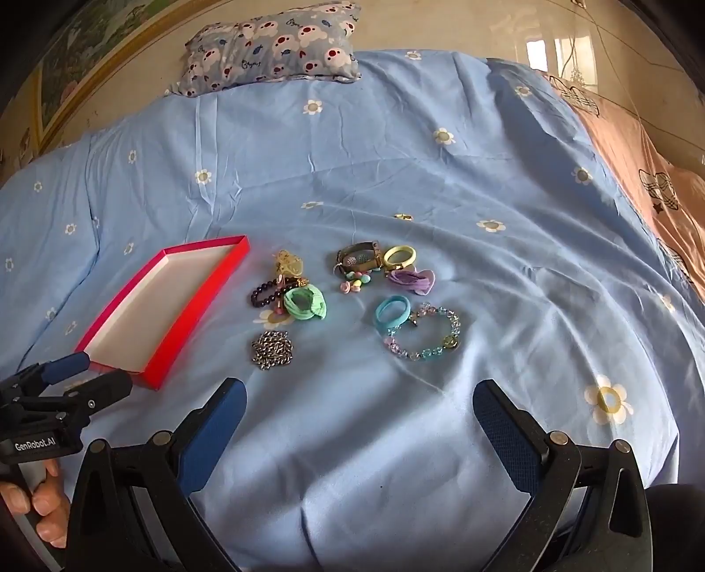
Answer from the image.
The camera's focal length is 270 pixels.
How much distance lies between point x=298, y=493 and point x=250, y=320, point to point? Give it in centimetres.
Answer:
19.2cm.
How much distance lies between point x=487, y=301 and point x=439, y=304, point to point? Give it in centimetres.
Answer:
4.9cm.
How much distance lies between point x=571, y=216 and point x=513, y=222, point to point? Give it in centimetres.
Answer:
15.5cm.
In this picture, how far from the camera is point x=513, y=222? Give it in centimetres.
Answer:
37.7cm.
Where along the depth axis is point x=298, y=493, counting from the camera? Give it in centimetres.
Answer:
12.7cm.
